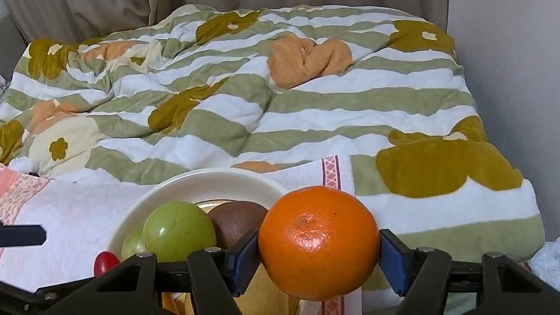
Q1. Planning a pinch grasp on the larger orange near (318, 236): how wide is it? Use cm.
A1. approx. 4.8 cm

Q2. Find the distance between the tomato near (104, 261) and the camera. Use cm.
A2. approx. 20.3 cm

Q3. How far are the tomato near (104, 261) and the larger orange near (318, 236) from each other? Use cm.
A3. approx. 20.3 cm

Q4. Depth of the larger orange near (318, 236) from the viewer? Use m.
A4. approx. 0.114 m

